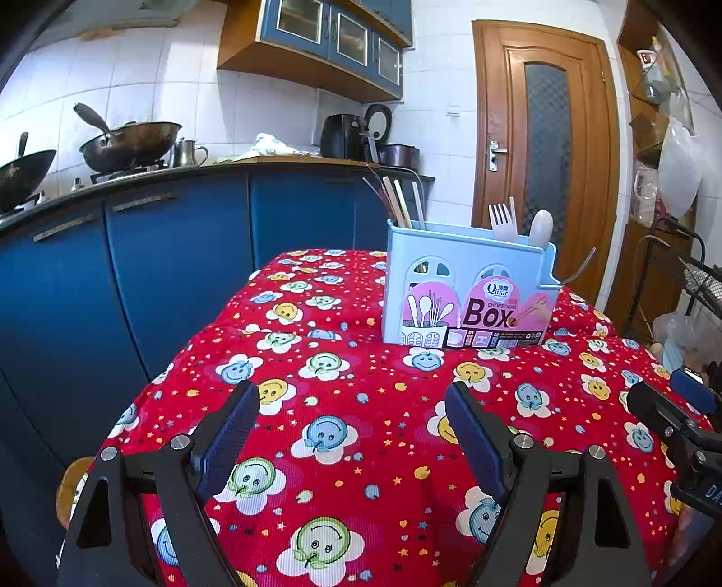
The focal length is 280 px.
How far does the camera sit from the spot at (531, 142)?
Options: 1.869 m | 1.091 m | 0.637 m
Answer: 1.091 m
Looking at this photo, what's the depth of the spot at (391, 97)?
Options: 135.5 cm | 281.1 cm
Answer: 135.5 cm
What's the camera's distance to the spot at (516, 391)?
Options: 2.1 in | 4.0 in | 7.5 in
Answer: 7.5 in
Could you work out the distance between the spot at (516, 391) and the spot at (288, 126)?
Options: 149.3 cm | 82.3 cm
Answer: 149.3 cm
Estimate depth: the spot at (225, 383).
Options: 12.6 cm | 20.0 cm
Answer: 20.0 cm
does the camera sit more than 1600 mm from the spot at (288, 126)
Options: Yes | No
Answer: No
